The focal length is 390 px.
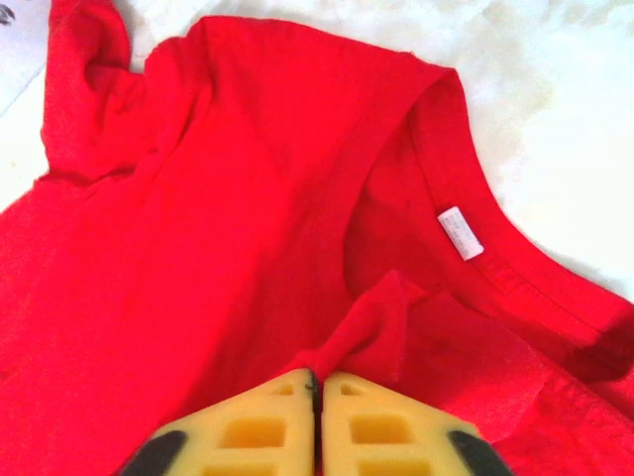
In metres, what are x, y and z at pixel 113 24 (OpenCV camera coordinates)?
(-0.140, -0.149, 0.264)

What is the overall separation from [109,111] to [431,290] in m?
0.235

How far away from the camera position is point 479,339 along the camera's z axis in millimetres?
128

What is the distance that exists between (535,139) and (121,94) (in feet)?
0.838

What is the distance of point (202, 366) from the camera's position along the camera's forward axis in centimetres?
23.1

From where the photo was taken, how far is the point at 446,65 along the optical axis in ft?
0.680

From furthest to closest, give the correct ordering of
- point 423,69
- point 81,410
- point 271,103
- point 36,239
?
point 36,239
point 81,410
point 271,103
point 423,69

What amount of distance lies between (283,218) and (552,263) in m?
0.136

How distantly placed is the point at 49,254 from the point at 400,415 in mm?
291

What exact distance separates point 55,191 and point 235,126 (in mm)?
145

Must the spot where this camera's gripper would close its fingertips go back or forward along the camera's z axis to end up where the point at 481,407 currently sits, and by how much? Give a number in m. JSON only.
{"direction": "forward", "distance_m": 0.024}

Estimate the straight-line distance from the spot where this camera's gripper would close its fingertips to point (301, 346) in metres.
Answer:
0.120

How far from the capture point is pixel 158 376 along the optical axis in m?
0.242

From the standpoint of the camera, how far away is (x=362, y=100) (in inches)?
8.17

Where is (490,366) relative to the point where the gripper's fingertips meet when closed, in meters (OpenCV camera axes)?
(0.054, 0.004, 0.029)

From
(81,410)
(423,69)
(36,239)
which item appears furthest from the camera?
(36,239)

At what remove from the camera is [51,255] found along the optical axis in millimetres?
272

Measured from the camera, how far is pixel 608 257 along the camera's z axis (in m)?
0.174

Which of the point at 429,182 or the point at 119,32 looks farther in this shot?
the point at 119,32

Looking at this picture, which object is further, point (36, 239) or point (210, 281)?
point (36, 239)

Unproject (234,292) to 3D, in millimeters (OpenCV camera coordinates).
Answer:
(-49, 29, 228)

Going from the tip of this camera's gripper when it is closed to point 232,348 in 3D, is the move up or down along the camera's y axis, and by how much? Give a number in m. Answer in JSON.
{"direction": "down", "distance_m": 0.026}

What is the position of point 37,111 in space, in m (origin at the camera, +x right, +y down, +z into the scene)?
(-0.224, -0.105, 0.309)

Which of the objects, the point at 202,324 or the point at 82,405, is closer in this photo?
the point at 202,324

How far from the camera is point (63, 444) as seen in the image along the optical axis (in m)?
0.260

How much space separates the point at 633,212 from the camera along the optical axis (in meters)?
0.173
